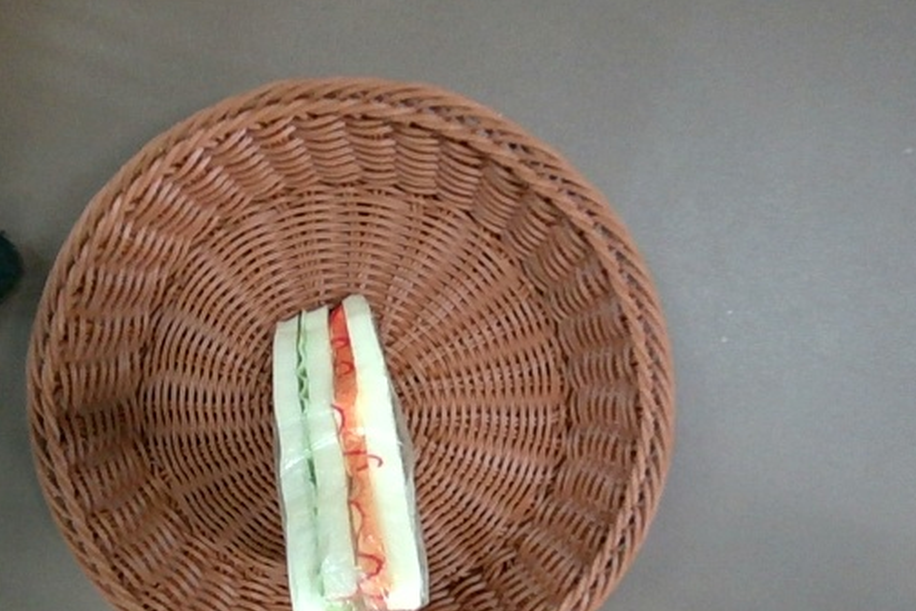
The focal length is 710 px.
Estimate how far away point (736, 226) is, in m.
0.347
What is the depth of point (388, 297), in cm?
34.1
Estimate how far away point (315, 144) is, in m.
0.312
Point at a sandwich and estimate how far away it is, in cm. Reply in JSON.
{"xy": [346, 479], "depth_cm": 28.2}
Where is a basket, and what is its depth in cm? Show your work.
Position in the image: (558, 328)
Edge pixels: (28, 397), (673, 397)
Apparent size = 673 - 28 = 645 px
Physical size: about 28.9 cm
Distance from the camera = focal length * physical size / apparent size = 710 * 28.9 / 645 = 31.8 cm
